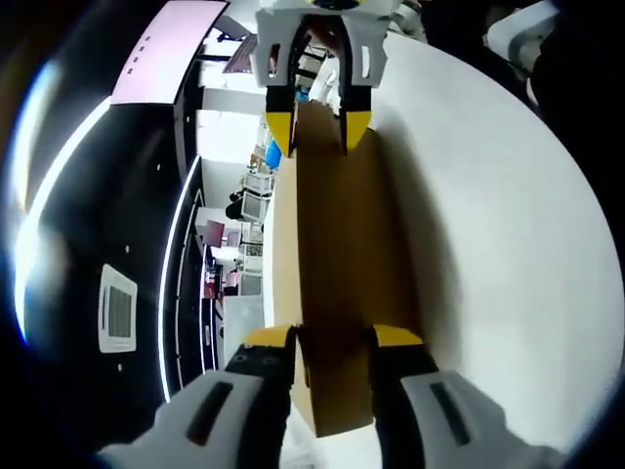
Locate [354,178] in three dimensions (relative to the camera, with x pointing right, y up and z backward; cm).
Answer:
(2.3, 5.2, -17.6)

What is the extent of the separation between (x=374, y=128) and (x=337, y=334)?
24.4cm

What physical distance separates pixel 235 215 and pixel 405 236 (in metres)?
3.167

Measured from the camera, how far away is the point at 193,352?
4142mm

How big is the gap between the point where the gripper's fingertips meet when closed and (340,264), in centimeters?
3.6

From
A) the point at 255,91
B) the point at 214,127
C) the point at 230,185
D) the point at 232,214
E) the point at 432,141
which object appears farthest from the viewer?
the point at 230,185

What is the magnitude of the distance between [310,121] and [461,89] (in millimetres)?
151

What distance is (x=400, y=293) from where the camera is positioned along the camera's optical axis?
157 mm

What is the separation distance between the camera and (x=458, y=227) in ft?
0.432

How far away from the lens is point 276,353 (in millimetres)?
82

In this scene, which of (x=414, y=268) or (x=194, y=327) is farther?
(x=194, y=327)

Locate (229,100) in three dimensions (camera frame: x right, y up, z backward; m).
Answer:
(-2.232, 3.091, -3.505)

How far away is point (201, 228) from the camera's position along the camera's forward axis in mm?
4990

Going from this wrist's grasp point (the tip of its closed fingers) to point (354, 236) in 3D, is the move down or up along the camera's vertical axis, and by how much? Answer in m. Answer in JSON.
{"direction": "up", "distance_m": 0.051}

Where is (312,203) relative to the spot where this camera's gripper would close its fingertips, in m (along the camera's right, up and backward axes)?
(-0.008, 0.075, -0.024)

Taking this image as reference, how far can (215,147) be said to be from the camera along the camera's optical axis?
4539 millimetres

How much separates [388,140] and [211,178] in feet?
19.963

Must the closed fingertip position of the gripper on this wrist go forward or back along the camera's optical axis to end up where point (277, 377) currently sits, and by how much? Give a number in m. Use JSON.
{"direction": "back", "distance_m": 0.059}

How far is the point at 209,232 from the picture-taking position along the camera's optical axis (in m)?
3.305

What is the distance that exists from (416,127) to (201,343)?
6088 millimetres

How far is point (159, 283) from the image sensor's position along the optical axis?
299.8cm

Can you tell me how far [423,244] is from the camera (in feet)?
0.535

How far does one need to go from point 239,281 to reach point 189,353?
161.10 inches

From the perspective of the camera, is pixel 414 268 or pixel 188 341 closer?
pixel 414 268

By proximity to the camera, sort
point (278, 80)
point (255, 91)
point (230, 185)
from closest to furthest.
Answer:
point (278, 80)
point (255, 91)
point (230, 185)

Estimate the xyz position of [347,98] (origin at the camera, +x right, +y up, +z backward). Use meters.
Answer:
(0.016, 0.115, -0.143)
